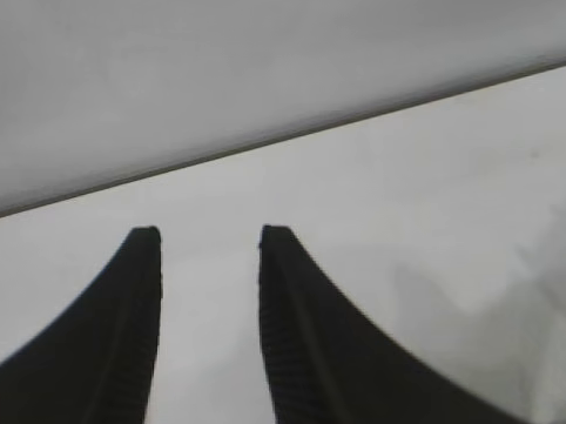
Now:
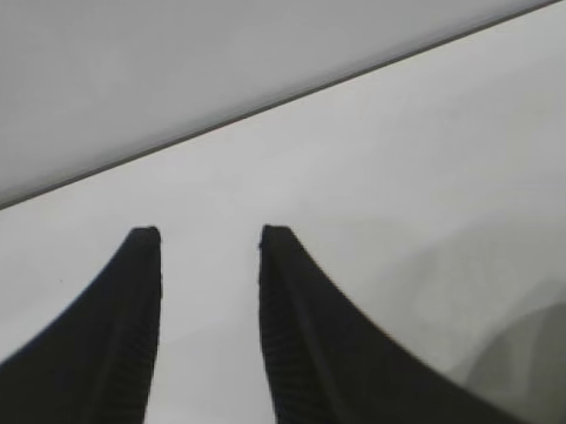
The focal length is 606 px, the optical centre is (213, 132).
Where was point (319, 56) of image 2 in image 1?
[393, 79]
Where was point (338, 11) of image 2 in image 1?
[421, 32]
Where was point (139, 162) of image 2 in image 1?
[196, 171]
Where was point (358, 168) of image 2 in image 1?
[428, 201]
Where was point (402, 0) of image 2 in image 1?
[487, 27]
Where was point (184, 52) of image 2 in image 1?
[258, 59]
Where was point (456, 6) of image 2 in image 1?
[541, 39]
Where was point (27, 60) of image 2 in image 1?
[100, 52]
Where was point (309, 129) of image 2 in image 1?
[377, 154]
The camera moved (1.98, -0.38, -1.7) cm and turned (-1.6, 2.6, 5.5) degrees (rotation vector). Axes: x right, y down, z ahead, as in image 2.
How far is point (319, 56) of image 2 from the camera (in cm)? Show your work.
In image 1: (393, 79)
Lens distortion: small
Corrected for the turn = (393, 79) rotated by (1.6, -2.6, -5.5) degrees = (357, 47)
Shift in x = 357 - 319 = 38 px
Pixels from centre = 357 - 213 = 144 px
Depth = (focal length × move right - pixels from centre × move ahead) / shift = (606 × 1.98 - 144 × (-1.7)) / 38 = (1199.88 - (-244.8)) / 38 = 1444.68 / 38 = 38.0 cm
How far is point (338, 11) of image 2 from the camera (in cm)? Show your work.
In image 1: (421, 32)
Lens distortion: small
Corrected for the turn = (421, 32) rotated by (1.6, -2.6, -5.5) degrees = (381, -2)
Shift in x = 381 - 338 = 43 px
Pixels from centre = 381 - 213 = 168 px
Depth = (focal length × move right - pixels from centre × move ahead) / shift = (606 × 1.98 - 168 × (-1.7)) / 43 = (1199.88 - (-285.6)) / 43 = 1485.48 / 43 = 34.5 cm
